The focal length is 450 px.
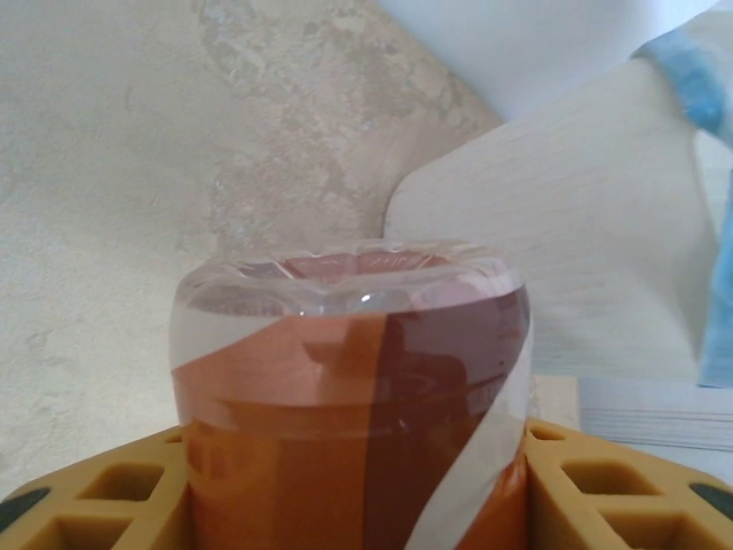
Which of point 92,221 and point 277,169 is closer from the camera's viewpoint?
point 92,221

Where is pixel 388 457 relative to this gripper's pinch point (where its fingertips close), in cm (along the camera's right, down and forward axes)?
(0.2, -1.3, -4.3)

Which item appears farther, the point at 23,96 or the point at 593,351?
the point at 593,351

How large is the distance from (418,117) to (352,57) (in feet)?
0.342

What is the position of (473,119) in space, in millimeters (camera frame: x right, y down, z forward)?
(148, -203, 592)

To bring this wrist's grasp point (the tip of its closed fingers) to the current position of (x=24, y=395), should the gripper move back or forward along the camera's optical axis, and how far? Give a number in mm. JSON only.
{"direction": "forward", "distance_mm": 119}

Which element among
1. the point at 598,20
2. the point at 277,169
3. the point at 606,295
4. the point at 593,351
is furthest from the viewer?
the point at 598,20

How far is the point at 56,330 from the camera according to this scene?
8.91 inches

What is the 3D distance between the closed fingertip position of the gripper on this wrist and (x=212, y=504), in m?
0.040

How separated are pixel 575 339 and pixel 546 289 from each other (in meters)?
0.043

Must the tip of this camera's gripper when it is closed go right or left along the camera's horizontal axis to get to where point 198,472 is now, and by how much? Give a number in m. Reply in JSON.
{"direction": "left", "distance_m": 0.023}

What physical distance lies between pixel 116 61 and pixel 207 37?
0.075 m

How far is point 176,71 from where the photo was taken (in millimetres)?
298

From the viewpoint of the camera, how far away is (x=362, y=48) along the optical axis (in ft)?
1.466

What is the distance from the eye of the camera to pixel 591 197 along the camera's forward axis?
0.899 feet

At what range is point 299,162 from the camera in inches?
14.27

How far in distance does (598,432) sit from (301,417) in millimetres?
802

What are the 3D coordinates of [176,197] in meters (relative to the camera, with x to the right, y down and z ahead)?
(-0.118, -0.048, 0.284)

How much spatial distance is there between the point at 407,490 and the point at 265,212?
29.6 centimetres

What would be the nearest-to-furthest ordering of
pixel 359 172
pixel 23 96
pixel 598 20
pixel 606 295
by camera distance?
pixel 23 96, pixel 606 295, pixel 359 172, pixel 598 20

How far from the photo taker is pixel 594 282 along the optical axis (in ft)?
0.912

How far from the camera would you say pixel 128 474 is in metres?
0.069

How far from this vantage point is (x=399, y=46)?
0.494 metres

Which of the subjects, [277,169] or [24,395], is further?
[277,169]

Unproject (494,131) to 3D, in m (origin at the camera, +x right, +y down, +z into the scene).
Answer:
(0.113, -0.120, 0.379)

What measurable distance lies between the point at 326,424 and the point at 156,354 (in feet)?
0.793

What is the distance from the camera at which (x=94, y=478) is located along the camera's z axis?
2.62 inches
